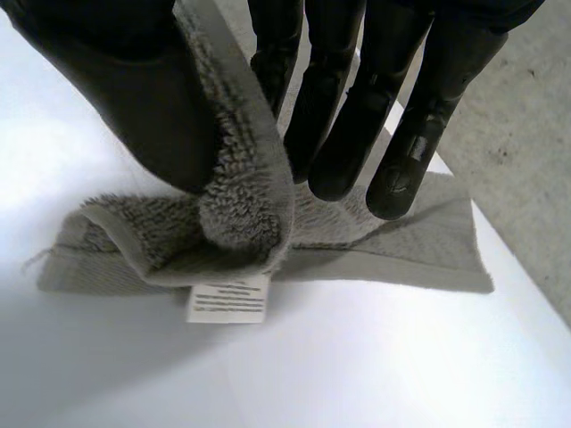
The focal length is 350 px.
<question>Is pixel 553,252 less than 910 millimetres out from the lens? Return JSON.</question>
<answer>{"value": true}</answer>
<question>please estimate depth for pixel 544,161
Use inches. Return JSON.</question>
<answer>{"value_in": 20.0}</answer>
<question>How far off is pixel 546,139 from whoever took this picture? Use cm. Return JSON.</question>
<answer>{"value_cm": 50.2}</answer>
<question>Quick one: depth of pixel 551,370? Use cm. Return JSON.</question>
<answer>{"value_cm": 37.0}</answer>
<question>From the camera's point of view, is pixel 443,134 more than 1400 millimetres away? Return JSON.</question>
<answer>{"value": false}</answer>
